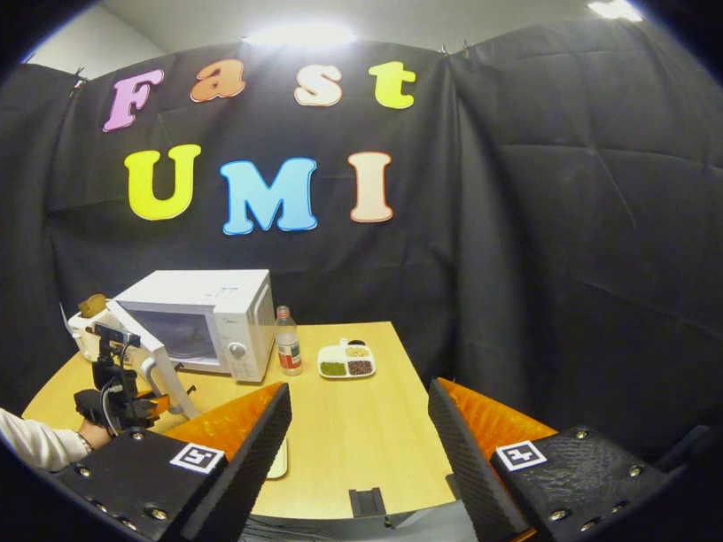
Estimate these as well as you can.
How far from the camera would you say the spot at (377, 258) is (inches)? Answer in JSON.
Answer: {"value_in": 42.0}
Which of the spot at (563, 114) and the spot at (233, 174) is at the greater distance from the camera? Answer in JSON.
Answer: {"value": "spot at (233, 174)"}
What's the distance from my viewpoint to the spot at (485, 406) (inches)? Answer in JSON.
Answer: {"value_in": 4.2}
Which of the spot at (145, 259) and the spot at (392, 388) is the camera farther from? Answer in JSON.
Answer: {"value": "spot at (145, 259)"}
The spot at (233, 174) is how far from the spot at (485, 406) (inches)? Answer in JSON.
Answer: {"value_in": 41.0}
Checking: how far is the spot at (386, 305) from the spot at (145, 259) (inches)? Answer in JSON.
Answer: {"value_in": 39.2}
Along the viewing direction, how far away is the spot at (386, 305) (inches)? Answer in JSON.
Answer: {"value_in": 43.9}
